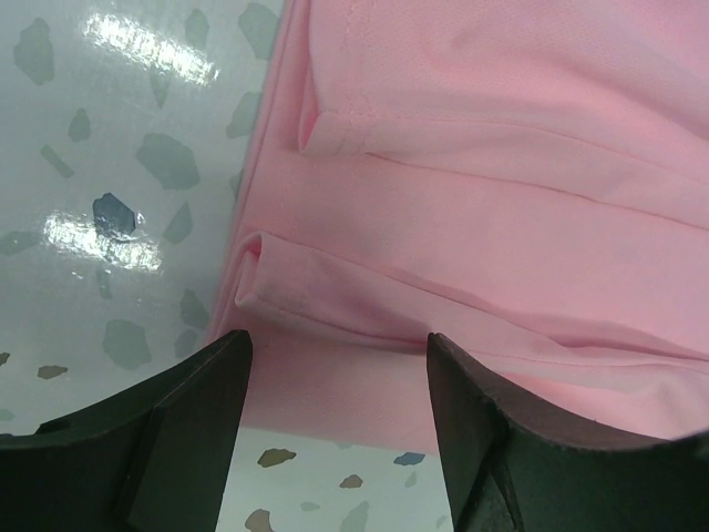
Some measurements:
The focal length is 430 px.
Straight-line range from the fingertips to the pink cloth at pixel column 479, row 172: 8 cm.
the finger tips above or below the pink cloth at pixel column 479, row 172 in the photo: Below.
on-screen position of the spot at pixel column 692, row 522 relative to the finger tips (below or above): Below.
